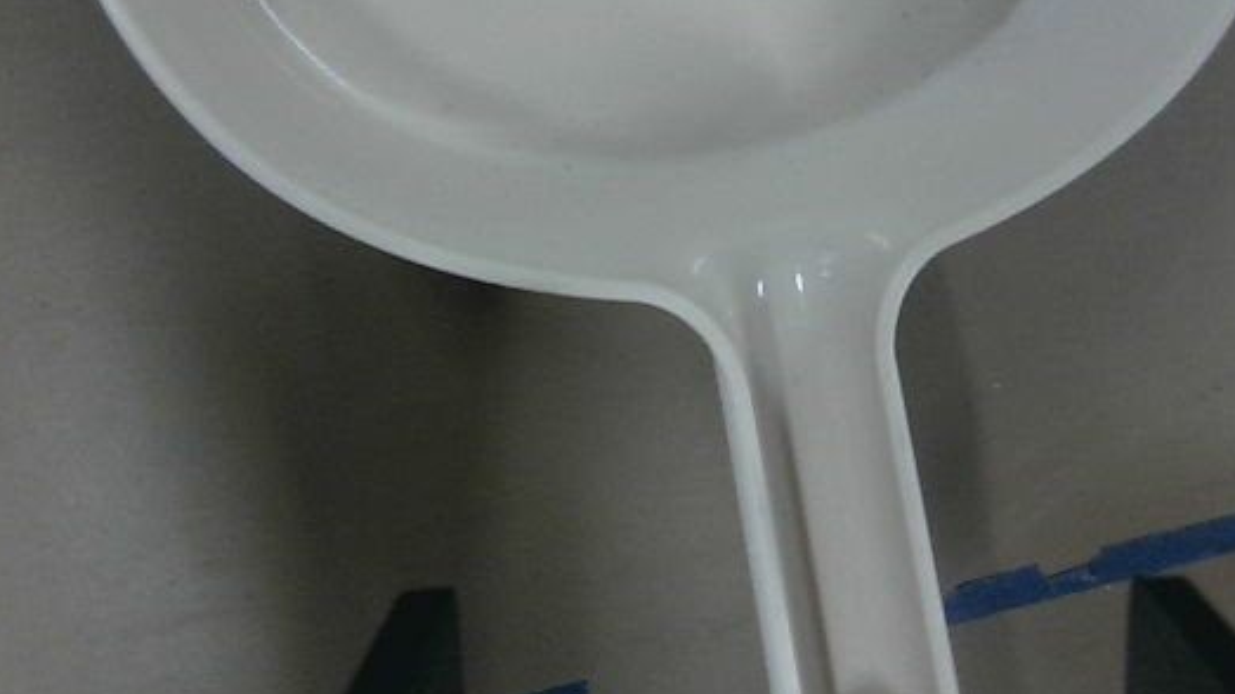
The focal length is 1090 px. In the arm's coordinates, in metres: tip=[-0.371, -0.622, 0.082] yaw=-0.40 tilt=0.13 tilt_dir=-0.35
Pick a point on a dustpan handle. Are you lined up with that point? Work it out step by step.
Dustpan handle: at (848, 596)
Where the gripper would land: (763, 562)
Gap right in the image ≈ 0.014 m
Gap up in the image ≈ -0.006 m
Image right, in the arm's axes = (cos(yaw), sin(yaw)) = (cos(-0.40), sin(-0.40)) = (0.921, -0.389)
Image up, in the arm's axes = (-sin(yaw), cos(yaw)) = (0.389, 0.921)
Move = gap right · image right + gap up · image up = 0.014 · (0.921, -0.389) + (-0.006) · (0.389, 0.921) = (0.011, -0.011) m
Target = tip + move = (-0.371, -0.622) + (0.011, -0.011) = (-0.360, -0.633) m
Distance to move = √(0.011² + (-0.011)²) = 0.016 m
Lined up (within 0.02 m)? 0.016 < 0.02, so yes
